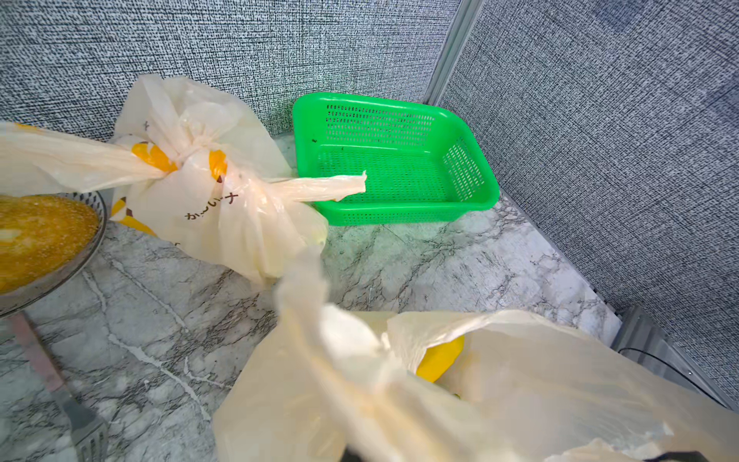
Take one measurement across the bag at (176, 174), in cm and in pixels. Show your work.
True size ≈ 15.8 cm
Endpoints: (155, 235), (207, 86)
Apparent size = √((207 - 155)² + (235 - 86)²) = 158 px
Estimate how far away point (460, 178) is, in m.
0.563
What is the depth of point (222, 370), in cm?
31.8
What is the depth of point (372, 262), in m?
0.449
